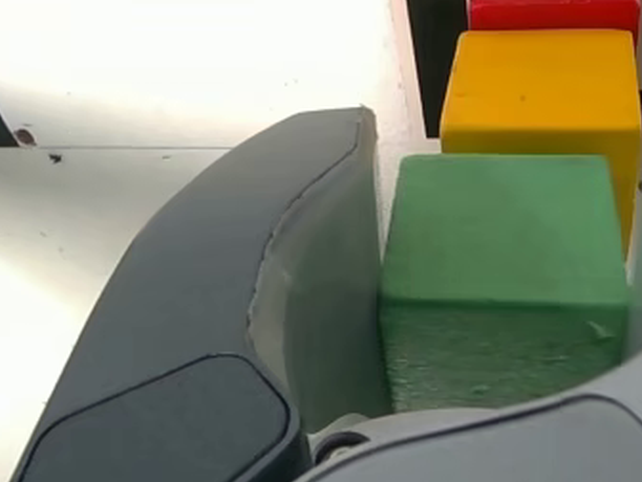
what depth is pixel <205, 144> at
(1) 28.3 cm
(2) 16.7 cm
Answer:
1
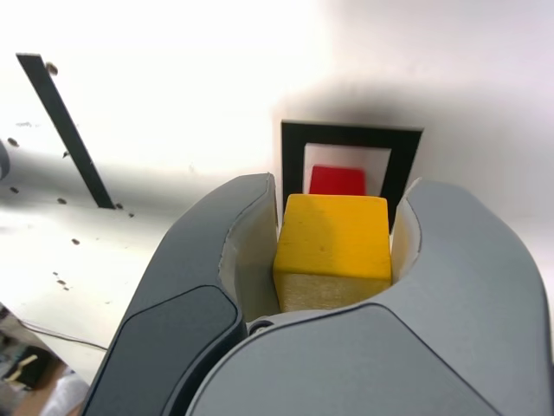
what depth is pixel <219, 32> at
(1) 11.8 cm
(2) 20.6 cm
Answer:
2
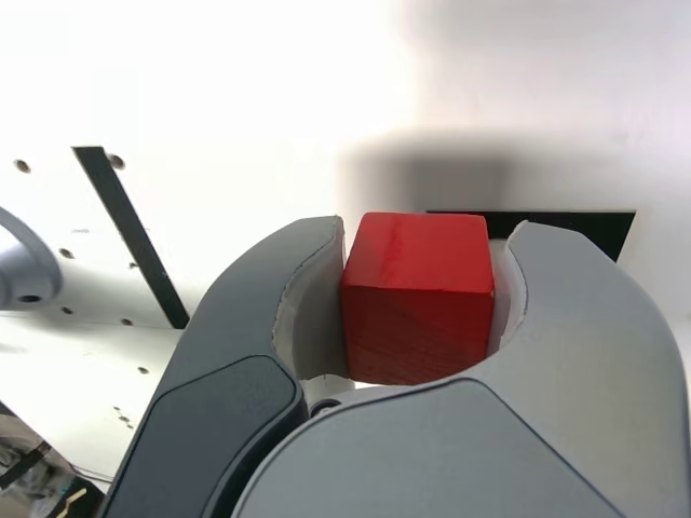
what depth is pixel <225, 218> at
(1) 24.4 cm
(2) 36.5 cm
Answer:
1
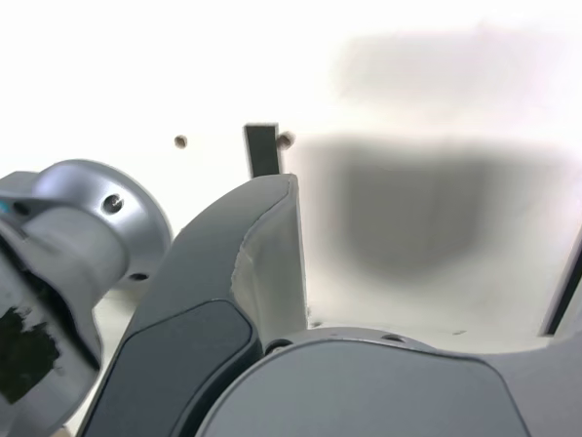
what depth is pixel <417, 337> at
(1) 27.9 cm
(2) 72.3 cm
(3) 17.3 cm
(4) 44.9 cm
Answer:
1
